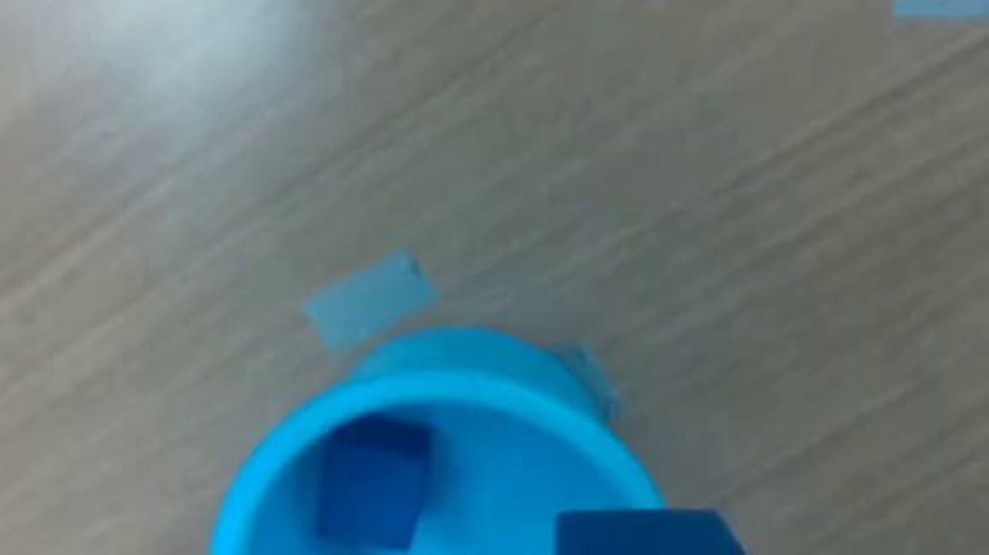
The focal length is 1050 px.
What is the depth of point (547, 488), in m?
0.281
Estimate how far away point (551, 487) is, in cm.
28.0
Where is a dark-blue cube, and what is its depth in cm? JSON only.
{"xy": [375, 461], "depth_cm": 26.2}
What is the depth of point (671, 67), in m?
0.264
